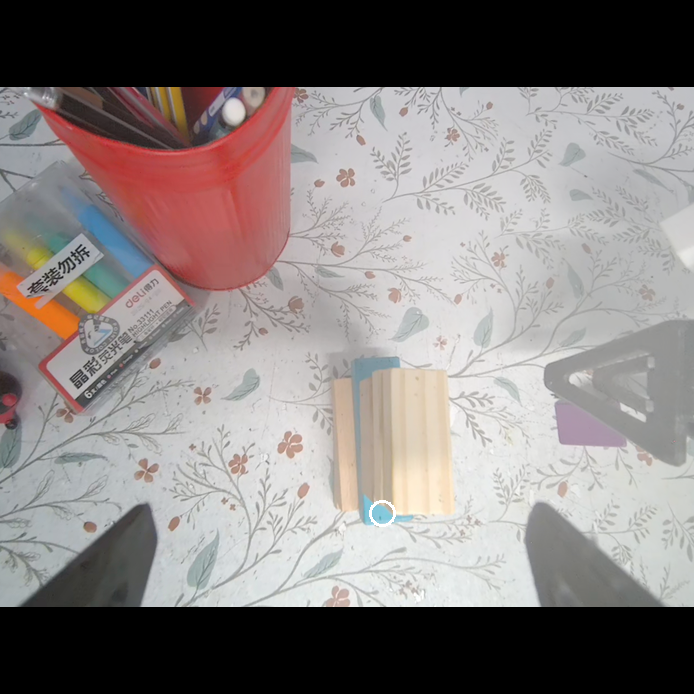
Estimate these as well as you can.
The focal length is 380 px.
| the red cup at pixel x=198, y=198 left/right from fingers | Left 5.8 cm. |
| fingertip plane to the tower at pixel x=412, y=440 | 6.7 cm. |
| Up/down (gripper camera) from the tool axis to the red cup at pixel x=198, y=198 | Up. |
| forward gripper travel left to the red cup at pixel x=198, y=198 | 10.1 cm. |
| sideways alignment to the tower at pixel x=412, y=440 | Right 3.5 cm. |
